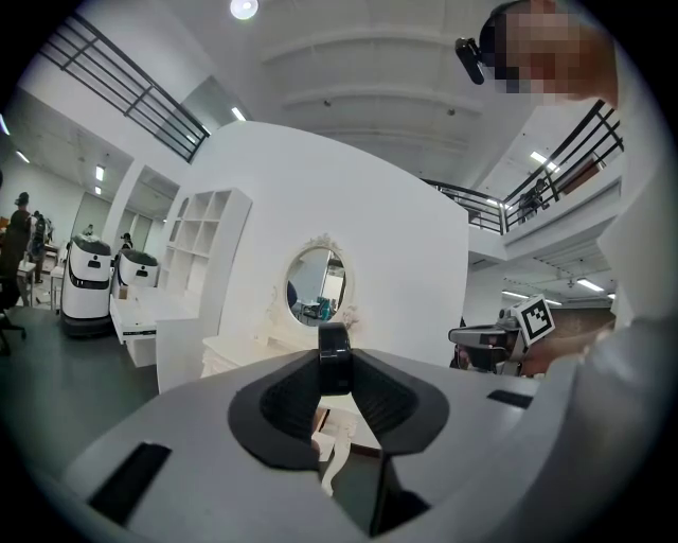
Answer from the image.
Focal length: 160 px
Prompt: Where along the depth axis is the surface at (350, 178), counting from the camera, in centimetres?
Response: 123 centimetres

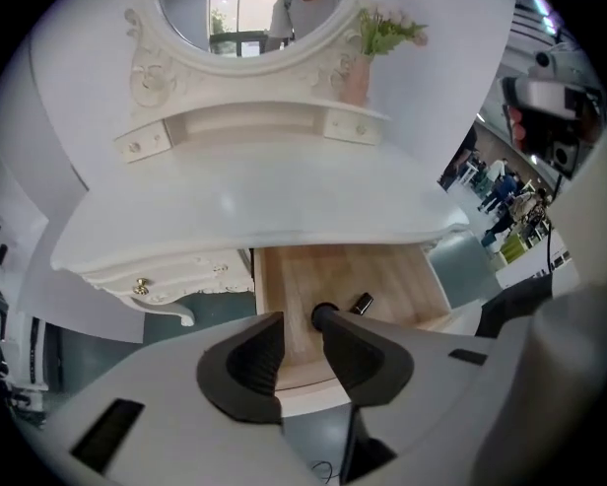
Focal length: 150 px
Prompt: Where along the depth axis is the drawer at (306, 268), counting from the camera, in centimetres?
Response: 29 centimetres

